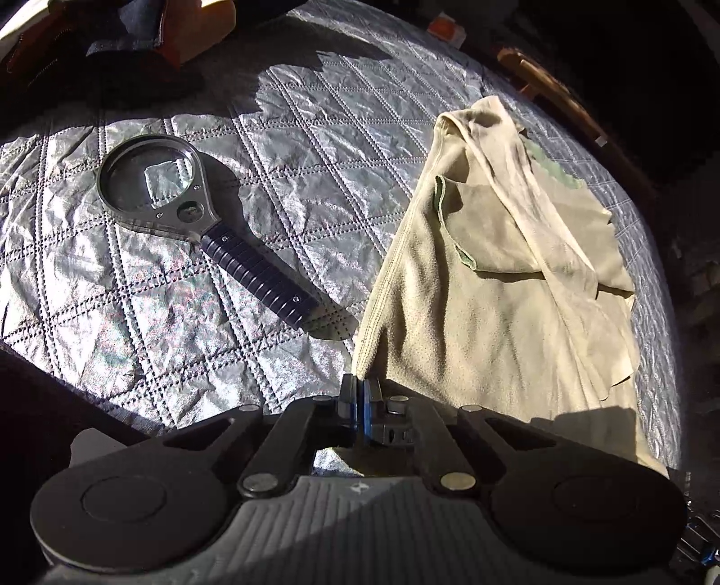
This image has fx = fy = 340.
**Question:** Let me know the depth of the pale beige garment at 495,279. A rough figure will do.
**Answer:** 232mm

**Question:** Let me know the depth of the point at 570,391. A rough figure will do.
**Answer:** 231mm

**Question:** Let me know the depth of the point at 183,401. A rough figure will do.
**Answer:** 134mm

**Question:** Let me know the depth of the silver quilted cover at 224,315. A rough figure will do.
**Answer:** 157mm

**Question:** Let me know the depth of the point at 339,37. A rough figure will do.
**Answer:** 320mm

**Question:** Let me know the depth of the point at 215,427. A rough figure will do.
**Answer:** 82mm

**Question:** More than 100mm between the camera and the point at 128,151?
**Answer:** yes

